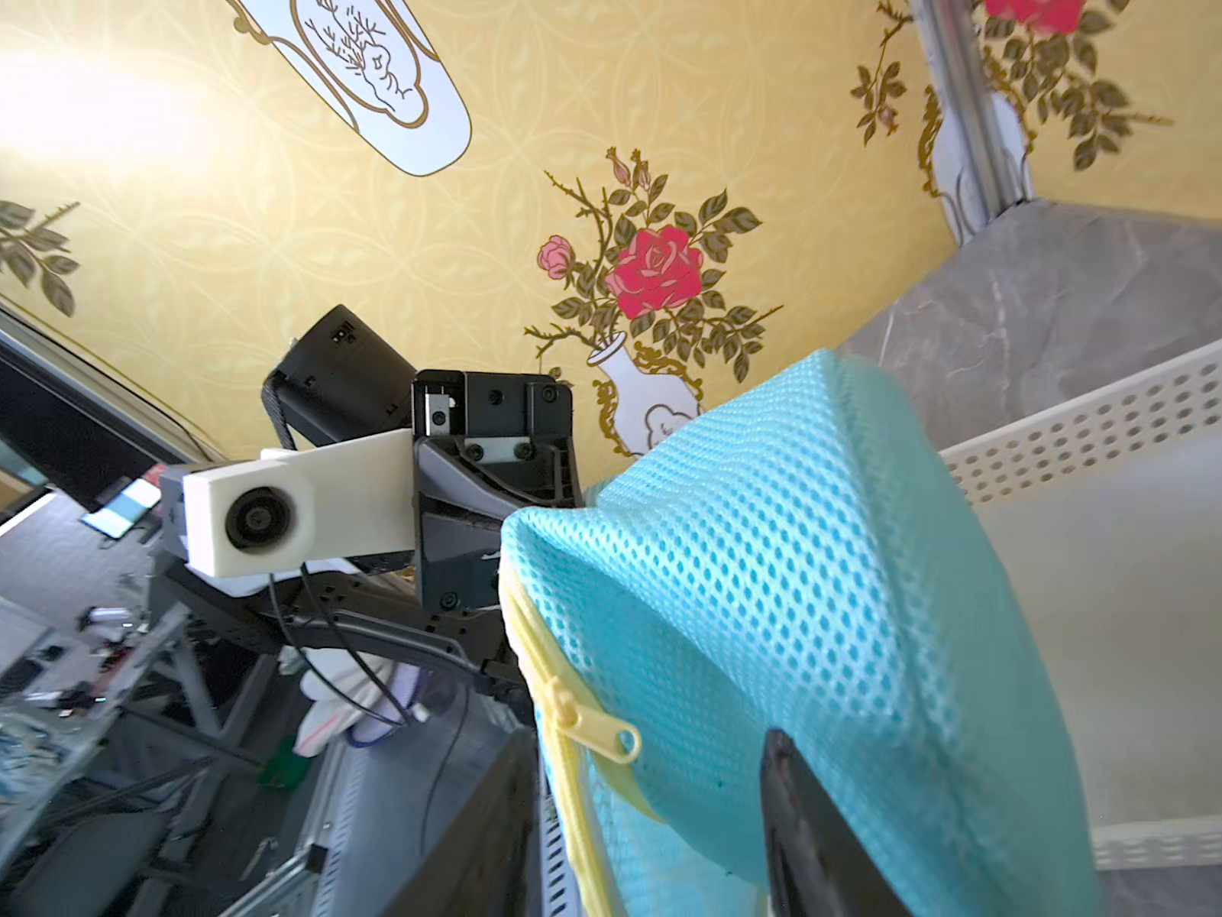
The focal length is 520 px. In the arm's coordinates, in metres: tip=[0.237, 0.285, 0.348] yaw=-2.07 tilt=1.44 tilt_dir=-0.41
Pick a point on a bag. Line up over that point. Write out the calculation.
Bag: at (803, 571)
Spot straight below the gripper: below the image
Error right in the image ≈ 0.039 m
Error up in the image ≈ 0.023 m
Image right, in the arm's axes = (cos(yaw), sin(yaw)) = (cos(-2.07), sin(-2.07)) = (-0.479, -0.878)
Image up, in the arm's axes = (-sin(yaw), cos(yaw)) = (0.878, -0.479)
Move = error right × image right + error up × image up = 0.039 × (-0.479, -0.878) + 0.023 × (0.878, -0.479) = (0.002, -0.045) m
New position = tip + move = (0.237, 0.285) + (0.002, -0.045) = (0.239, 0.240) m
Length of the move = √(0.002² + (-0.045)²) = 0.045 m
Lined up before moving (within 0.02 m)? 0.045 ≥ 0.02, so no
